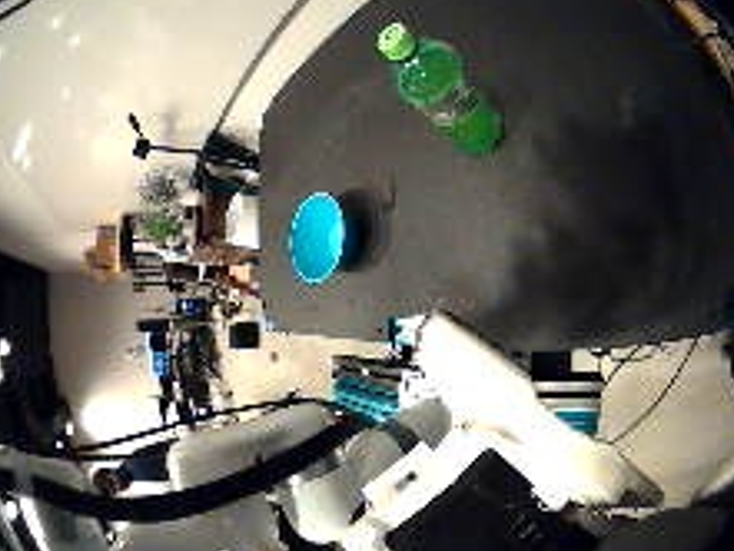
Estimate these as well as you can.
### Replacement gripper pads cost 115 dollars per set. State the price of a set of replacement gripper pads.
A set of replacement gripper pads costs 115 dollars.

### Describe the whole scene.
A dark grey tabletop fills much of the view, with a plastic bottle and a round bowl-like container on it. White robot parts and cables appear along the lower part of the photo. To the left, a room with a plant, furniture and assorted clutter appears turned sideways.

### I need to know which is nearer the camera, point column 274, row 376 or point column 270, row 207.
That would be point column 270, row 207.

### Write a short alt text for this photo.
A robot's-eye view of a dark tabletop holding a bottle and a bowl, with a cluttered room beyond.

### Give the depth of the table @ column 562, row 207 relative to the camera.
Roughly 259 millimeters.

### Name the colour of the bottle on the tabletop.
Green

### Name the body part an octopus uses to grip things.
Its arms, which have suckers

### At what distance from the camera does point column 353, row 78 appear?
Roughly 514 millimeters.

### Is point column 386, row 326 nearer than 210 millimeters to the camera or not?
No

